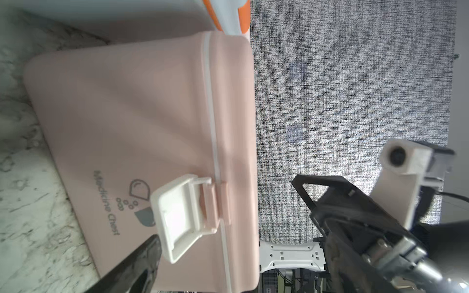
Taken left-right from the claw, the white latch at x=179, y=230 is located 3 centimeters left.
